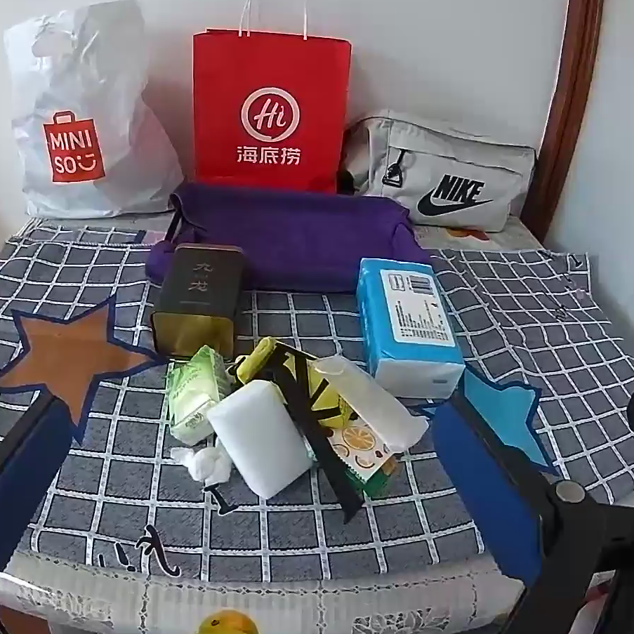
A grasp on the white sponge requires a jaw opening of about 5.3 cm.
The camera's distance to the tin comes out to 40.7 cm.
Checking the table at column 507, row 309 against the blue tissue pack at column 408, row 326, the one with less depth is the blue tissue pack.
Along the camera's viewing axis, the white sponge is 29.8 cm out.
